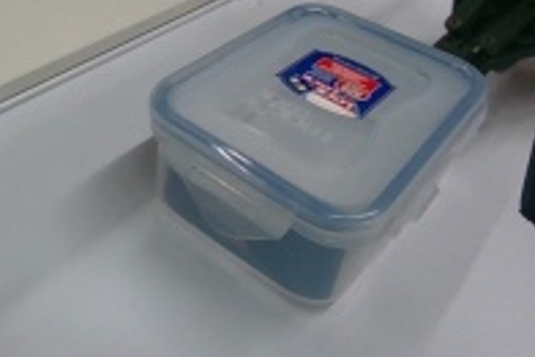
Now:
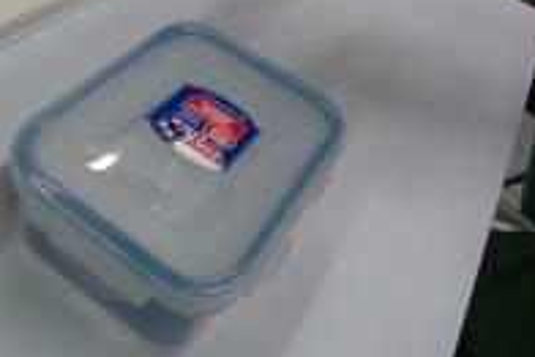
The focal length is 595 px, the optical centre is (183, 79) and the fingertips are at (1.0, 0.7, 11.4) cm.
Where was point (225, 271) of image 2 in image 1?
[368, 201]
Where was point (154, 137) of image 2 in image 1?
[286, 90]
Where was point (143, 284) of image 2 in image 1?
[282, 210]
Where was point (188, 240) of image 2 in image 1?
[327, 173]
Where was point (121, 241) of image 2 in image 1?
[259, 171]
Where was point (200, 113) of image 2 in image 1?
[331, 72]
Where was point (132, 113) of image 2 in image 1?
[263, 72]
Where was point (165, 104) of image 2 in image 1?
[295, 65]
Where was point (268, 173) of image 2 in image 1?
[407, 122]
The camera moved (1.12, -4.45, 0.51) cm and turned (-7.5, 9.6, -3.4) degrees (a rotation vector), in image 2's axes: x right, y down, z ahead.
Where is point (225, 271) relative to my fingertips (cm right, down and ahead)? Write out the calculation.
Same point in image 1: (368, 201)
Lens distortion: small
Without the rotation = (368, 201) rotated by (7.5, -9.6, 3.4) degrees = (256, 126)
Shift in y = 126 − 271 = -145 px
Pixels from centre = 126 − 79 = 47 px
Depth = (focal length × move down − pixels from centre × move ahead) / shift = (595 × (-4.45) − 47 × 0.51) / (-145) = (-2647.75 − 23.97) / (-145) = -2671.72 / (-145) = 18.4 cm
Right of the camera = (x − centre x) × depth / focal length = (225 − 183) × 18.4 / 595 = 1.3 cm
Down from the camera = (y − centre y) × depth / focal length = (271 − 79) × 18.4 / 595 = 5.9 cm
Offset = (right, down, depth) − fingertips = (1.3, 5.9, 18.4) − (1.0, 0.7, 11.4) = (0.3, 5.2, 7.0) cm
Is that point where the fingertips would close? no
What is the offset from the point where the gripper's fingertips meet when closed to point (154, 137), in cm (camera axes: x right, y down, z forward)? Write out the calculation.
Same point in image 1: (286, 90)
Lens distortion: small
Without the rotation = (286, 90) rotated by (7.5, -9.6, 3.4) degrees = (187, 15)
Shift in y = 15 − 137 = -122 px
Pixels from centre = 15 − 79 = -64 px
Depth = (focal length × move down − pixels from centre × move ahead) / shift = (595 × (-4.45) − (-64) × 0.51) / (-122) = (-2647.75 − (-32.64)) / (-122) = -2615.11 / (-122) = 21.4 cm
Right of the camera = (x − centre x) × depth / focal length = (154 − 183) × 21.4 / 595 = -1.0 cm
Down from the camera = (y − centre y) × depth / focal length = (137 − 79) × 21.4 / 595 = 2.1 cm
Offset = (right, down, depth) − fingertips = (-1.0, 2.1, 21.4) − (1.0, 0.7, 11.4) = (-2.0, 1.4, 10.0) cm
Is that point where the fingertips would close? no
